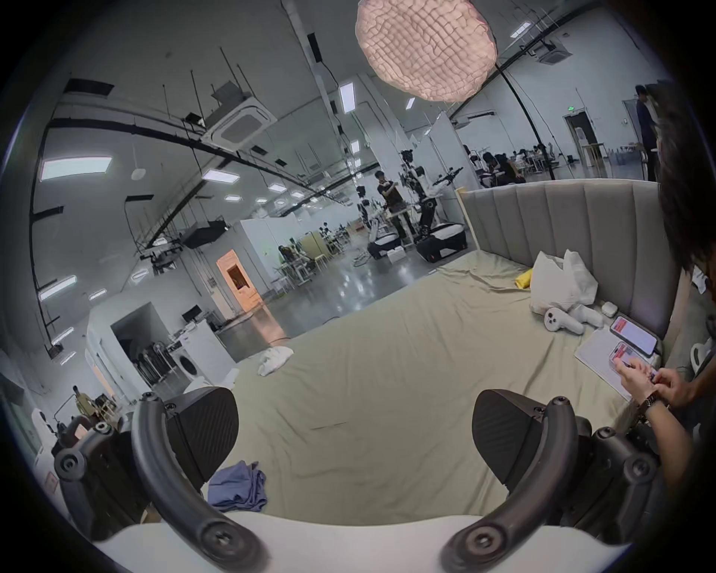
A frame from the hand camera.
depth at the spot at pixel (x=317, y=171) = 713 centimetres.
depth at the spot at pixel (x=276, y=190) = 686 centimetres.
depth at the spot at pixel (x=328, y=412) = 61 centimetres.
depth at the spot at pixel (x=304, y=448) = 50 centimetres.
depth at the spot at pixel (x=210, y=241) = 646 centimetres.
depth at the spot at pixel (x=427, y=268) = 272 centimetres.
